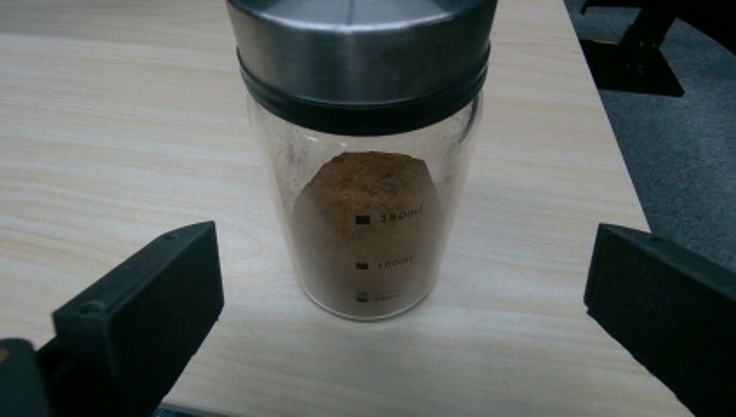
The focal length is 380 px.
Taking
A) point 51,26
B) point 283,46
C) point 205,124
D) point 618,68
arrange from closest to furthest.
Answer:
point 283,46 → point 205,124 → point 51,26 → point 618,68

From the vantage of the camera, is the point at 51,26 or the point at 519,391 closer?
the point at 519,391

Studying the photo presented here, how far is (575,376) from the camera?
12.6cm

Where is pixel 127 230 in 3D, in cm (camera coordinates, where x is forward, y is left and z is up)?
(16.3, 10.4, -1.0)

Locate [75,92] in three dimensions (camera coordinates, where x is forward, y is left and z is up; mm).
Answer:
(226, 176, 69)

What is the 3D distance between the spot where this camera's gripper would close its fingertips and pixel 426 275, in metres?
0.021

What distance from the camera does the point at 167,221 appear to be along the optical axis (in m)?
0.166

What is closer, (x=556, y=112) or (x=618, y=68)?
(x=556, y=112)

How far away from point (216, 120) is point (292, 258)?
12.2cm

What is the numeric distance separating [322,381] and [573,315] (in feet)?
0.310

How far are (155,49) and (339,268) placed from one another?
0.240 meters

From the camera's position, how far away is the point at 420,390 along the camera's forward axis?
123 millimetres

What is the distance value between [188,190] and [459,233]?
0.126 metres

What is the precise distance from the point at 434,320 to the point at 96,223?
150 mm

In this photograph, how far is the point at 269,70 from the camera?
6.8 centimetres

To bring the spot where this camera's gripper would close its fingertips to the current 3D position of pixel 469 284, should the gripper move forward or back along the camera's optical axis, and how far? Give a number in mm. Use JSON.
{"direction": "forward", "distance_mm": 35}

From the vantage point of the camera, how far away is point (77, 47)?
0.260 meters

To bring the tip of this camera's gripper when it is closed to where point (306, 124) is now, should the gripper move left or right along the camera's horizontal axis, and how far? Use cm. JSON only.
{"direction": "left", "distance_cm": 2.1}

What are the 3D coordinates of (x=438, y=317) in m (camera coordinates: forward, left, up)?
(0.139, -0.026, -0.040)

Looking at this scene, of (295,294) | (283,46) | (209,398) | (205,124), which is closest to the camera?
(283,46)

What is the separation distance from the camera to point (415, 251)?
0.105m

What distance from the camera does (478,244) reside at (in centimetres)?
15.9

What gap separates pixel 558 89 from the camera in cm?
23.1

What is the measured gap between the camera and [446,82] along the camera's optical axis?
0.225ft

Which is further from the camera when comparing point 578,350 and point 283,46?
point 578,350

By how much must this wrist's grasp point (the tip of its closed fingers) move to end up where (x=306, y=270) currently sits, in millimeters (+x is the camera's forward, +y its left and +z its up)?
(9, 28, -13)

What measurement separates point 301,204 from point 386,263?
0.029m
